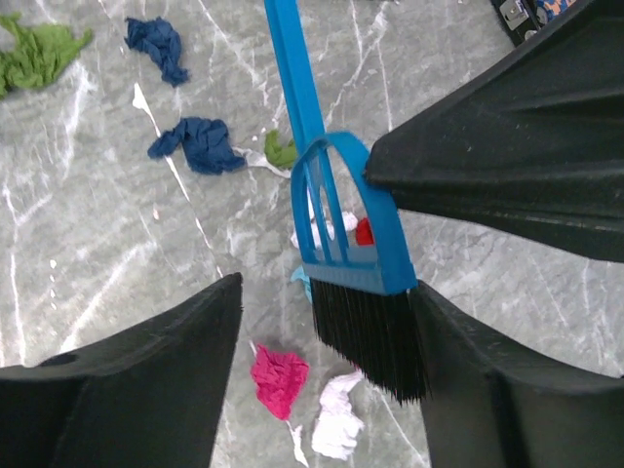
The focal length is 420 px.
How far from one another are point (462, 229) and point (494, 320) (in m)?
0.092

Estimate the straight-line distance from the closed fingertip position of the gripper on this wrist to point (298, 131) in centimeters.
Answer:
5.6

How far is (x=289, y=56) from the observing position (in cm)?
14.8

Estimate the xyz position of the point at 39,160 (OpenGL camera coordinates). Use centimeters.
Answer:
(-19.3, 5.2, -31.2)

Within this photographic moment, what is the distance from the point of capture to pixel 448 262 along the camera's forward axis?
0.385 meters

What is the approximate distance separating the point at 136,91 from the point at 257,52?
4.12 inches

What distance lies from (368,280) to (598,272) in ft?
1.419

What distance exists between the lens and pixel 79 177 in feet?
1.039

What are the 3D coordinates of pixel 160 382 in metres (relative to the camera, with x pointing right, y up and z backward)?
(-0.031, -0.031, -0.088)

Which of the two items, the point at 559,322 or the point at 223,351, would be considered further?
the point at 559,322

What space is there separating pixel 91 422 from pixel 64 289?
0.276m

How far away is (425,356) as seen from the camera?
113mm

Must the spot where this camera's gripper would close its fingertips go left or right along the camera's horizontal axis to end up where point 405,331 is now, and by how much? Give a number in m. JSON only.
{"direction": "right", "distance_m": 0.020}

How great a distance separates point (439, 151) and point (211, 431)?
9.9 cm

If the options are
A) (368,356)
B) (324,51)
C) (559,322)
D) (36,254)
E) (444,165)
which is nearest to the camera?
(444,165)

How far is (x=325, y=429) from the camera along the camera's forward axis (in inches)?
12.77

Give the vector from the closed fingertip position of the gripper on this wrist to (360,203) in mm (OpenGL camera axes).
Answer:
(39, 45, -222)

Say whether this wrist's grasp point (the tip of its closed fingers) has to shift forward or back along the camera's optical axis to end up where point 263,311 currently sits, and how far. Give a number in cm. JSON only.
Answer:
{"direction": "forward", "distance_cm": 18.7}

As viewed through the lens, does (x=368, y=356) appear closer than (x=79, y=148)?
Yes

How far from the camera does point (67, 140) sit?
0.318 m

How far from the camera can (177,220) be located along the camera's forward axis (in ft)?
1.082

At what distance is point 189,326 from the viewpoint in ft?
0.340

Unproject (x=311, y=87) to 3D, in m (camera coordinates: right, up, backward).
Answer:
(0.000, 0.051, -0.148)

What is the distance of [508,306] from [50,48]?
44.1 centimetres

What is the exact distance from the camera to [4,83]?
30.4 cm

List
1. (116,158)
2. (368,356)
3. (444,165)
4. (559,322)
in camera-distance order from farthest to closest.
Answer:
(559,322)
(116,158)
(368,356)
(444,165)

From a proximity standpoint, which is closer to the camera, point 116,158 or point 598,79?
point 598,79
